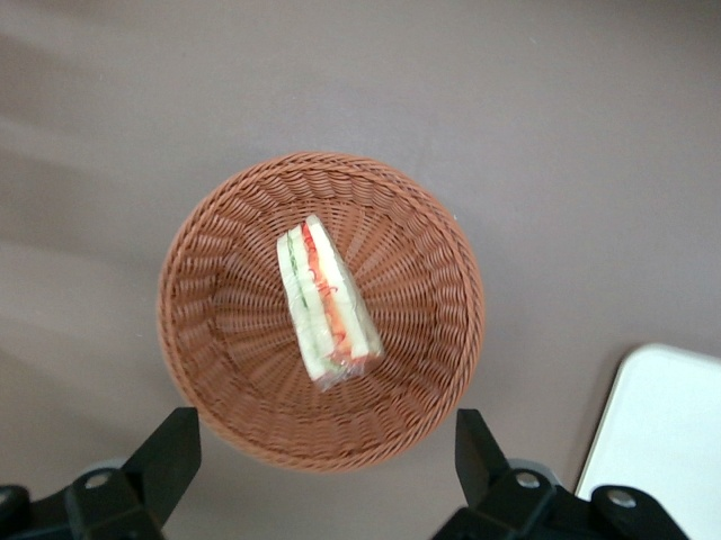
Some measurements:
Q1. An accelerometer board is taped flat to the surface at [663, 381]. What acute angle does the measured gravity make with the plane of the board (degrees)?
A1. 89

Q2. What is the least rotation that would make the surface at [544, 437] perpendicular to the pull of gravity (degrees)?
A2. 0

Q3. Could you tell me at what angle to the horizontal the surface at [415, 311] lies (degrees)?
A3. 7

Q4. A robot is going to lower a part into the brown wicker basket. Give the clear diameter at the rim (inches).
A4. 10.8

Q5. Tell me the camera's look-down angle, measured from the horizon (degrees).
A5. 84

